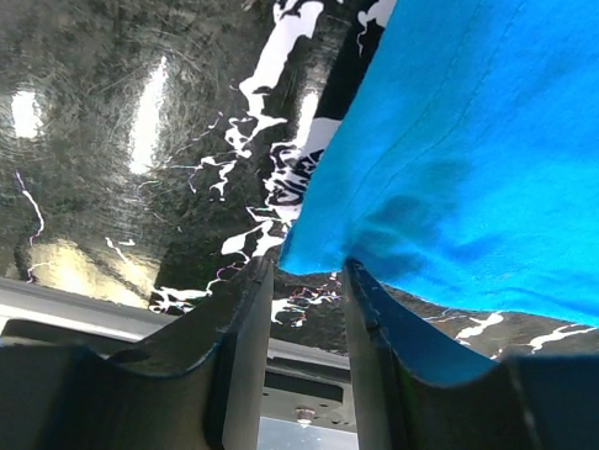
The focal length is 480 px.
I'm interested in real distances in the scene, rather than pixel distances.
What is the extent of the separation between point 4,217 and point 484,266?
6.50 inches

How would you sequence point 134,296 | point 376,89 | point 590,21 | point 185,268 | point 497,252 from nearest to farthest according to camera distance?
1. point 590,21
2. point 376,89
3. point 497,252
4. point 185,268
5. point 134,296

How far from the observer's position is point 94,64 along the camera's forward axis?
4.23 inches

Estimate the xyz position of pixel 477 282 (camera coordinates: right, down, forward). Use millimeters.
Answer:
(60, 19, 159)

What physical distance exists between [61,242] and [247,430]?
0.404ft

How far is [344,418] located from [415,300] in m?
0.202

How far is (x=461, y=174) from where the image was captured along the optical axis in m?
0.119

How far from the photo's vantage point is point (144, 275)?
0.199 m

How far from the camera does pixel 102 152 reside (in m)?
0.133

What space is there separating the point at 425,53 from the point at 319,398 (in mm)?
270

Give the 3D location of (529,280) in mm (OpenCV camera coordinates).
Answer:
(77, 19, 158)

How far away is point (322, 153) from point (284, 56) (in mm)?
31

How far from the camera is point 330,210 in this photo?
14.0 centimetres

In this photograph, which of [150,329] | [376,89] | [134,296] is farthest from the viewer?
[150,329]

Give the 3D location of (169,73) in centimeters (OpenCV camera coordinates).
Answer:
(-2.9, -3.4, 10.7)

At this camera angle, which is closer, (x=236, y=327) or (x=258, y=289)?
(x=236, y=327)

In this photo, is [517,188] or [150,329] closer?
[517,188]

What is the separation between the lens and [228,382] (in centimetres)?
7.1

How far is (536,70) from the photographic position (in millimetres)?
93

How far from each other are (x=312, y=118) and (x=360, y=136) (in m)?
0.012

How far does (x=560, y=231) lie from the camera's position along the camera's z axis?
134 mm

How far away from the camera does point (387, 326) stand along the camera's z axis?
0.091m

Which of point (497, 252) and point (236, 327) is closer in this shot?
point (236, 327)
